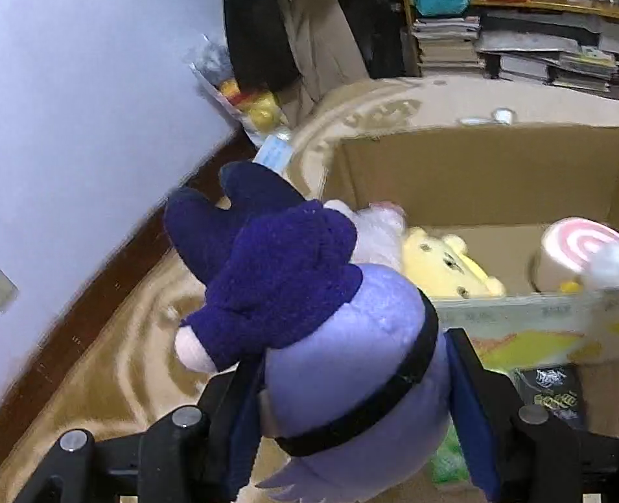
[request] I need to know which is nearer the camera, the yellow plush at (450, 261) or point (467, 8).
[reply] The yellow plush at (450, 261)
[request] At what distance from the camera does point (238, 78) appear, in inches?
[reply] 43 inches
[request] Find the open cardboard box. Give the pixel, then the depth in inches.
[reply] (495, 157), 11 inches
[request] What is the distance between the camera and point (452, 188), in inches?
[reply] 12 inches
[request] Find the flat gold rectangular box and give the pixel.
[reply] I'd need a view that shows the flat gold rectangular box, and this one doesn't.
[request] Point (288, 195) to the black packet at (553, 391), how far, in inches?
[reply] 9 inches
